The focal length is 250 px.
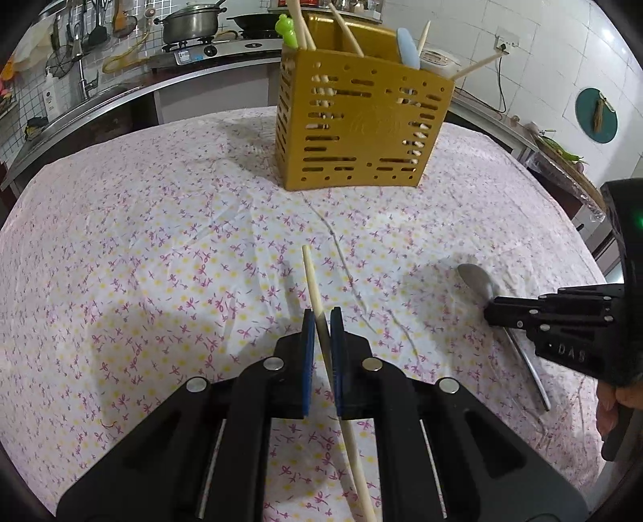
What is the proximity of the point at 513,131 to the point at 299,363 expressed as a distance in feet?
3.676

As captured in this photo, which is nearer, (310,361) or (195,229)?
(310,361)

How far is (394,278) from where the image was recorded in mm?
175

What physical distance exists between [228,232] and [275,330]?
0.085m

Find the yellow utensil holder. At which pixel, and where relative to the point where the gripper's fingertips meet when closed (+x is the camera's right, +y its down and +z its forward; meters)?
[354, 133], offset (0.028, -0.139, 0.060)

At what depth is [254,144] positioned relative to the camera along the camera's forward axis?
0.262m

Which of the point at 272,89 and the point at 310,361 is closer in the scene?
the point at 310,361

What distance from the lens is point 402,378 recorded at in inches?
2.76

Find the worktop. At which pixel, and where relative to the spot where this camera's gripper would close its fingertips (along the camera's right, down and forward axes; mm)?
[140,240], offset (-143, -47, 30)

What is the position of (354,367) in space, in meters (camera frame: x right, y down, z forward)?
(0.012, 0.039, 0.081)

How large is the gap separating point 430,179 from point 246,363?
0.905 ft

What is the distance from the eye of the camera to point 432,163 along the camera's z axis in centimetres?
30.2

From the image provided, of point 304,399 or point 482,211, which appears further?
point 482,211

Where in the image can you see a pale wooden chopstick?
(311, 276)

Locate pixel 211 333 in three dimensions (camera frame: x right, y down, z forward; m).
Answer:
(-0.065, 0.045, 0.132)

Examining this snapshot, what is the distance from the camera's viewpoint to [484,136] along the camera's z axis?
1.552 ft

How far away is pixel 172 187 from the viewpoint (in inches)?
7.90

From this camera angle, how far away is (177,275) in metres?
0.150

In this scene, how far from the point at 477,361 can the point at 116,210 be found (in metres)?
0.331

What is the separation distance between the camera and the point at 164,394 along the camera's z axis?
103 mm
